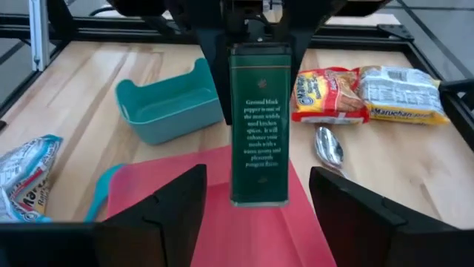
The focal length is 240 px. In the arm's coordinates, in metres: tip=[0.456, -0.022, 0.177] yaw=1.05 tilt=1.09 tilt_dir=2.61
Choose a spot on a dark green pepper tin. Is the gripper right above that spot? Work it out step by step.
Dark green pepper tin: at (258, 122)
Spot straight below the gripper: (257, 198)
Error right in the image ≈ 0.001 m
Error up in the image ≈ 0.027 m
Image right, in the arm's axes = (cos(yaw), sin(yaw)) = (cos(1.05), sin(1.05)) = (0.498, 0.867)
Image up, in the arm's axes = (-sin(yaw), cos(yaw)) = (-0.867, 0.498)
Move = error right × image right + error up × image up = 0.001 × (0.498, 0.867) + 0.027 × (-0.867, 0.498) = (-0.023, 0.014) m
Goal = tip + move = (0.456, -0.022) + (-0.023, 0.014) = (0.433, -0.008) m
Distance to move = √((-0.023)² + 0.014²) = 0.027 m
Lined up (within 0.02 m)? 0.027 ≥ 0.02, so no
